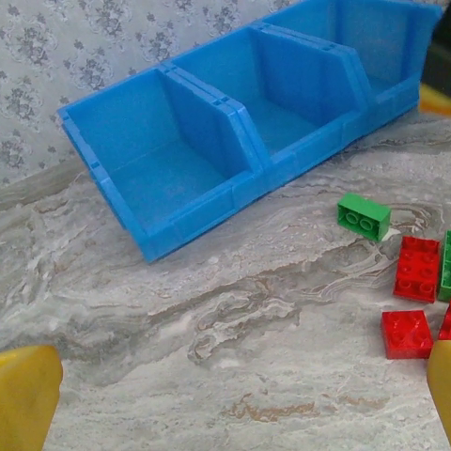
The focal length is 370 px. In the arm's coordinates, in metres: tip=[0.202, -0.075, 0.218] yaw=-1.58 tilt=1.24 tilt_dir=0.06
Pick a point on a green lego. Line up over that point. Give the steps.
Green lego: at (365, 216)
Spot straight below the gripper: below the image
Offset right in the image ~ 0.086 m
Offset up in the image ~ 0.221 m
Image right, in the arm's axes = (cos(yaw), sin(yaw)) = (cos(-1.58), sin(-1.58)) = (-0.009, -1.000)
Image up, in the arm's axes = (-sin(yaw), cos(yaw)) = (1.000, -0.009)
Move = offset right * image right + offset up * image up = 0.086 * (-0.009, -1.000) + 0.221 * (1.000, -0.009) = (0.220, -0.088) m
Target = tip + move = (0.202, -0.075) + (0.220, -0.088) = (0.422, -0.163) m
Distance to move = sqrt(0.220**2 + (-0.088)**2) = 0.237 m
Lined up before moving (within 0.02 m)? 0.237 >= 0.02, so no
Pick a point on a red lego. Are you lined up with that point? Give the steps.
Red lego: at (406, 333)
Spot straight below the gripper: below the image
Offset right in the image ~ 0.089 m
Offset up in the image ~ 0.100 m
Image right, in the arm's axes = (cos(yaw), sin(yaw)) = (cos(-1.58), sin(-1.58)) = (-0.009, -1.000)
Image up, in the arm's axes = (-sin(yaw), cos(yaw)) = (1.000, -0.009)
Move = offset right * image right + offset up * image up = 0.089 * (-0.009, -1.000) + 0.100 * (1.000, -0.009) = (0.099, -0.090) m
Target = tip + move = (0.202, -0.075) + (0.099, -0.090) = (0.301, -0.165) m
Distance to move = sqrt(0.099**2 + (-0.090)**2) = 0.134 m
Lined up (within 0.02 m)? 0.134 >= 0.02, so no
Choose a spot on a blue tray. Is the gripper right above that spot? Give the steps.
Blue tray: at (208, 131)
Spot straight below the gripper: below the image
Offset right in the image ~ -0.069 m
Offset up in the image ~ 0.355 m
Image right, in the arm's axes = (cos(yaw), sin(yaw)) = (cos(-1.58), sin(-1.58)) = (-0.009, -1.000)
Image up, in the arm's axes = (-sin(yaw), cos(yaw)) = (1.000, -0.009)
Move = offset right * image right + offset up * image up = -0.069 * (-0.009, -1.000) + 0.355 * (1.000, -0.009) = (0.356, 0.066) m
Target = tip + move = (0.202, -0.075) + (0.356, 0.066) = (0.558, -0.009) m
Distance to move = sqrt(0.356**2 + 0.066**2) = 0.362 m
Lined up (within 0.02 m)? 0.362 >= 0.02, so no
